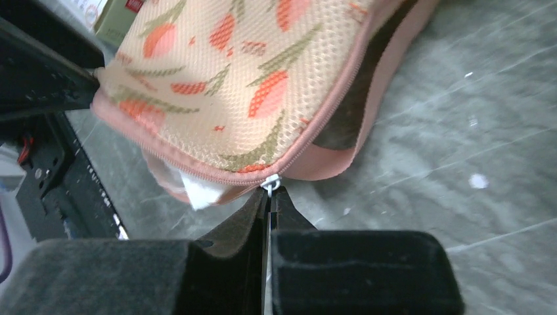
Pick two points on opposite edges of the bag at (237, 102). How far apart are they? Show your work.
Physical size ≈ 14.8 cm
Edge pixels: (93, 102), (379, 102)
Apparent size = 379 - 93 = 286 px
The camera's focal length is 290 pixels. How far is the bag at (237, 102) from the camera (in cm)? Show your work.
Depth = focal length * physical size / apparent size = 290 * 14.8 / 286 = 15.0 cm
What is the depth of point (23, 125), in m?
0.310
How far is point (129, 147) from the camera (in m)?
0.259
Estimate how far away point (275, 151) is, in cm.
12.6
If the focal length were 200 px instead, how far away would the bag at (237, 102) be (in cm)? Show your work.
Depth = focal length * physical size / apparent size = 200 * 14.8 / 286 = 10.3 cm
